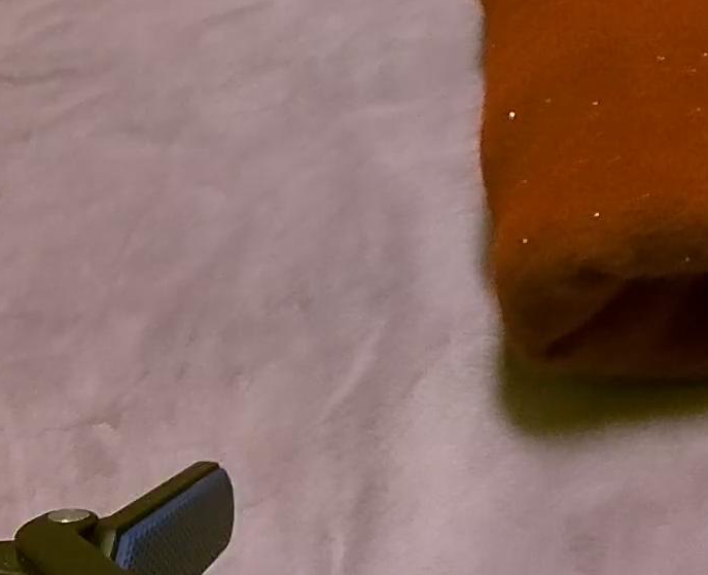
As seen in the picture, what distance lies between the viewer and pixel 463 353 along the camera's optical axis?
0.275 m

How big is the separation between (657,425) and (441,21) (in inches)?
9.20

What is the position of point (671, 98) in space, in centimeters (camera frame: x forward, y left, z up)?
(20.2, -8.9, 5.4)

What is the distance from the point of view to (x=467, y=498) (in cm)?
24.6

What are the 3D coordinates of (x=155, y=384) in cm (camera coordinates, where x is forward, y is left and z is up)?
(31.0, 8.2, -3.9)

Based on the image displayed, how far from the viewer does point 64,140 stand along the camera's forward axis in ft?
1.333

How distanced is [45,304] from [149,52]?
6.45 inches

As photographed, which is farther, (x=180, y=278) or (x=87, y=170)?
(x=87, y=170)

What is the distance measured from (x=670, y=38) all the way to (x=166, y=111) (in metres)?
0.268

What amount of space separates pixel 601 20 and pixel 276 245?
0.539 ft

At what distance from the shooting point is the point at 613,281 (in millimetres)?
204

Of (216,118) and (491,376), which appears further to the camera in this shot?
(216,118)

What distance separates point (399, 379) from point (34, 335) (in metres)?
0.179

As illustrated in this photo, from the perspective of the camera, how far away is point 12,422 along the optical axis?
320mm

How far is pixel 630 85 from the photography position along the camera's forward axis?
8.20 inches

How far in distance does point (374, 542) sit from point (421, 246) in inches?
4.64

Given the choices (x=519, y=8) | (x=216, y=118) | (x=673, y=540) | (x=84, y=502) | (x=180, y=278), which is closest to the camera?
(x=673, y=540)

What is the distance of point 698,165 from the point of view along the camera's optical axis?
0.192 meters

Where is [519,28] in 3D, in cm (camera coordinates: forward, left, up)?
(25.2, -5.5, 9.0)

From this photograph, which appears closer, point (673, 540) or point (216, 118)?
point (673, 540)

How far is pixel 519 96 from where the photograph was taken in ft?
0.765

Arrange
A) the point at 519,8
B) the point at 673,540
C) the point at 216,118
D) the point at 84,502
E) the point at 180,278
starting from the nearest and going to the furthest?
the point at 673,540 → the point at 519,8 → the point at 84,502 → the point at 180,278 → the point at 216,118

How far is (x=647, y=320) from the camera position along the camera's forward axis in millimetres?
221
